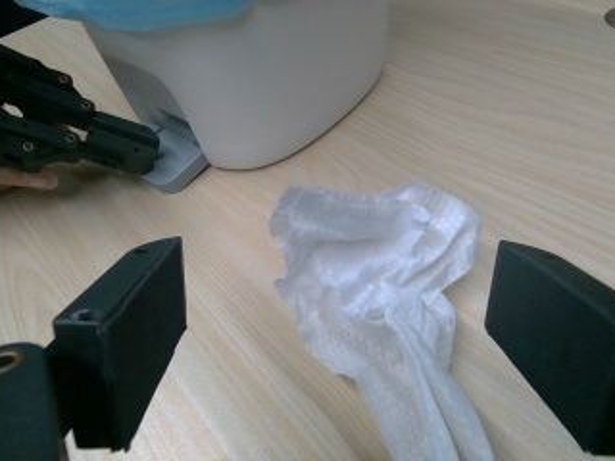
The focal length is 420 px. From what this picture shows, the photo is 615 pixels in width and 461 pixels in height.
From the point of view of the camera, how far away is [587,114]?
0.263 meters

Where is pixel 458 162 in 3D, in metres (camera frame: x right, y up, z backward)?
(0.090, 0.041, -0.251)

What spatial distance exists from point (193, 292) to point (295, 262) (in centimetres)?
7.8

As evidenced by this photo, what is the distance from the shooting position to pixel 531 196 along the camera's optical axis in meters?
0.227

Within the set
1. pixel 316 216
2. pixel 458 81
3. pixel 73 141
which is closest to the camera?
pixel 316 216

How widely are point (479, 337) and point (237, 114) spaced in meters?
0.167

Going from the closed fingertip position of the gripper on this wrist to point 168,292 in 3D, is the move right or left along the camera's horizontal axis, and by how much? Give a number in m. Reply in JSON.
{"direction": "left", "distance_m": 0.035}

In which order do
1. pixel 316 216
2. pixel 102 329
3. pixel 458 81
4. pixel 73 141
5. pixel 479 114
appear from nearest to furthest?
pixel 102 329 < pixel 316 216 < pixel 73 141 < pixel 479 114 < pixel 458 81

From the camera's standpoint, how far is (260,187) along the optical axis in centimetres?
26.1

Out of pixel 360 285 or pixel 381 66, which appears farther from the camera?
pixel 381 66

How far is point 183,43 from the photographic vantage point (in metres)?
0.196

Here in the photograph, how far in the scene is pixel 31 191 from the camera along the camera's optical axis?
293mm

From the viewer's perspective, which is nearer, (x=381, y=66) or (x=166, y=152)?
(x=166, y=152)

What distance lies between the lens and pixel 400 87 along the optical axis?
1.011 feet

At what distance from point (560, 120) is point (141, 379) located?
282 mm

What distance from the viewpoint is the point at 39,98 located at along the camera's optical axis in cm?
24.4

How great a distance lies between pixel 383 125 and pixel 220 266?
0.475 feet

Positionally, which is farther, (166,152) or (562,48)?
(562,48)

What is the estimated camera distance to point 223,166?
267 millimetres

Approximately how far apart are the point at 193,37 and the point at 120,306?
164 millimetres

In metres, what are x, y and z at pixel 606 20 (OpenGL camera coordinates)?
(0.234, 0.165, -0.332)

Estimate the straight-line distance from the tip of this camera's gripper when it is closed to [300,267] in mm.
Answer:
56

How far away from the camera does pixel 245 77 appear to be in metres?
0.217

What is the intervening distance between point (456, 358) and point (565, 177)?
0.127m

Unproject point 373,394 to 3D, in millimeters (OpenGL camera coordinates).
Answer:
(27, -67, -171)

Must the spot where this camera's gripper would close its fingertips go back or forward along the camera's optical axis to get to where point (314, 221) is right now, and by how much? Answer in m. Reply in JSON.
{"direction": "forward", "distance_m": 0.049}

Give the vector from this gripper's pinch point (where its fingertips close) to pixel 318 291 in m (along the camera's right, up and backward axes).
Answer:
(-0.001, -0.016, -0.059)
